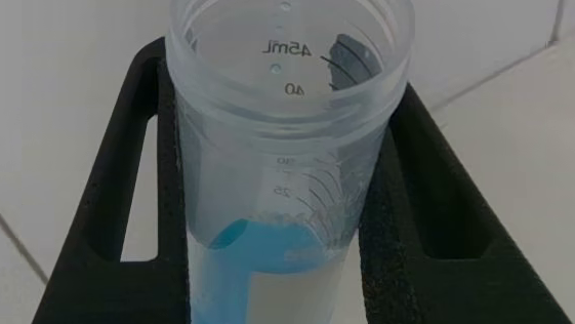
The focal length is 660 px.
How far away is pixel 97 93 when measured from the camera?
317 millimetres

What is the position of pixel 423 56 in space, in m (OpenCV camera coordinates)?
(0.089, -0.071, 0.447)

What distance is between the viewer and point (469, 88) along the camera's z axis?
0.505 metres

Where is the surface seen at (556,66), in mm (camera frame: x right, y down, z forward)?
(202, -74, 520)

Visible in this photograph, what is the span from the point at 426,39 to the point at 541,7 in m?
0.112

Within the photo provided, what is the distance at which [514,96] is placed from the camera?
0.509m

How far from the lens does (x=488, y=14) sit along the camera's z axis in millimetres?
459

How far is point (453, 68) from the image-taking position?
18.73 inches

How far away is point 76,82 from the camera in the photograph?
30.6 cm

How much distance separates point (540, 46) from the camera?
52.4 cm

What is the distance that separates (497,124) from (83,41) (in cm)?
32.2

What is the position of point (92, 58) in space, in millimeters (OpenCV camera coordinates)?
(-92, -49, 302)

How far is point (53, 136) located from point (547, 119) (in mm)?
350

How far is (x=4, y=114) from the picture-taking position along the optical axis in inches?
11.69

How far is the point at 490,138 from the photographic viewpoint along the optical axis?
19.50 inches
